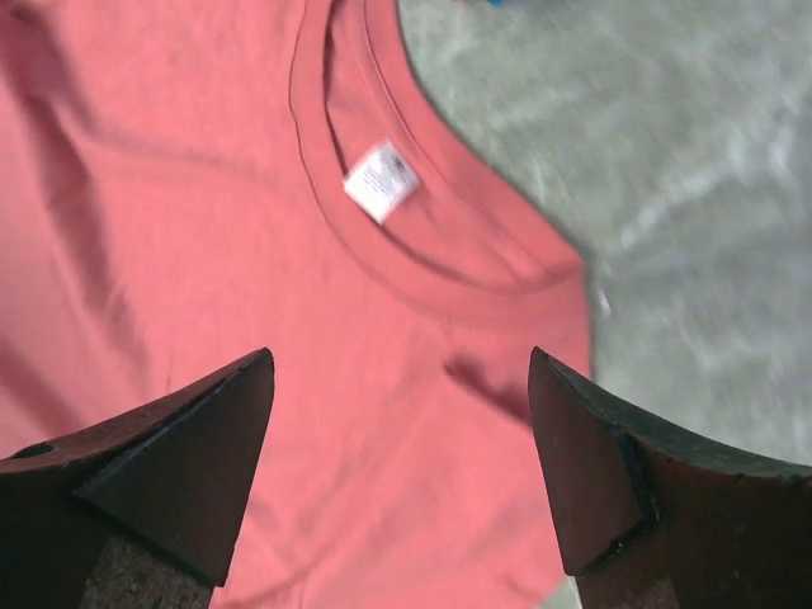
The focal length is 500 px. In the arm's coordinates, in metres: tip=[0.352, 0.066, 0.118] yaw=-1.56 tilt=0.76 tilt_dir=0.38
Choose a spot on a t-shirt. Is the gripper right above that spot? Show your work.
T-shirt: pixel (184, 231)
Going straight down, the gripper lands at: (478, 302)
Offset right in the picture ≈ -0.178 m
Offset up in the picture ≈ 0.033 m
Picture right, in the arm's axes = (cos(yaw), sin(yaw)) = (cos(-1.56), sin(-1.56)) = (0.011, -1.000)
Picture up, in the arm's axes = (-sin(yaw), cos(yaw)) = (1.000, 0.011)
Move = offset right × picture right + offset up × picture up = -0.178 × (0.011, -1.000) + 0.033 × (1.000, 0.011) = (0.031, 0.178) m
New position = tip + move = (0.352, 0.066) + (0.031, 0.178) = (0.383, 0.244) m
Length of the move = √(0.031² + 0.178²) = 0.181 m
Lined up (within 0.02 m)? 0.181 ≥ 0.02, so no
